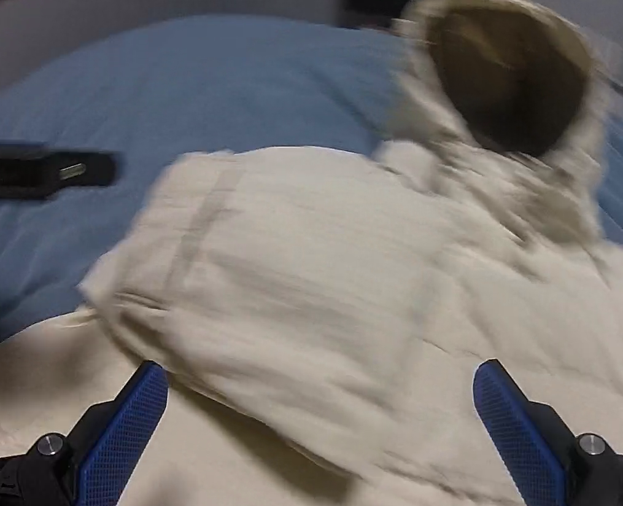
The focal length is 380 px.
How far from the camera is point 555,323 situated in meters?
0.238

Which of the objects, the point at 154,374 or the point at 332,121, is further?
the point at 332,121

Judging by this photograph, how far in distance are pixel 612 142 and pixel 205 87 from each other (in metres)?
0.785

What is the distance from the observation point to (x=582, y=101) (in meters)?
0.306

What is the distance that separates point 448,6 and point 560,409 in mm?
430

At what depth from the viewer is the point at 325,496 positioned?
0.590 ft

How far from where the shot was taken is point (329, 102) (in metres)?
0.555

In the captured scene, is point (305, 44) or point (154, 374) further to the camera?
point (305, 44)

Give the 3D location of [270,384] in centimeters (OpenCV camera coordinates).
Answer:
(-2.0, 6.5, 17.9)

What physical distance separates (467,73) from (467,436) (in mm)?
393

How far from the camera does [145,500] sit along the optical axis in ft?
0.490

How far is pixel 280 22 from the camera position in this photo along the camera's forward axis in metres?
0.961

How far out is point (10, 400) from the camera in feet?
0.536

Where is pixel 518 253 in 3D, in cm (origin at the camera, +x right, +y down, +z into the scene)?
(19.4, 0.0, 31.8)

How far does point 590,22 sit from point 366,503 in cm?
185.6

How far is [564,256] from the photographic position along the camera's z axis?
0.309m

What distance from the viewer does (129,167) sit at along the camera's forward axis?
1.378ft

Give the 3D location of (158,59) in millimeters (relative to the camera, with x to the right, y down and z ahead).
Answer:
(-336, -422, 704)

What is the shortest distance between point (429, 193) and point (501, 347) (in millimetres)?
175

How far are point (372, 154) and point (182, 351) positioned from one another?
13.97 inches

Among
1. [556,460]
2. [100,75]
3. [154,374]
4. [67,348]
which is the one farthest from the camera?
[100,75]

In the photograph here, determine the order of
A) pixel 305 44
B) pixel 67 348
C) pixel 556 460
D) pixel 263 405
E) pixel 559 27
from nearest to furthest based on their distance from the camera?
pixel 556 460
pixel 263 405
pixel 67 348
pixel 559 27
pixel 305 44

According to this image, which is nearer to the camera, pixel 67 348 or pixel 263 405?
pixel 263 405
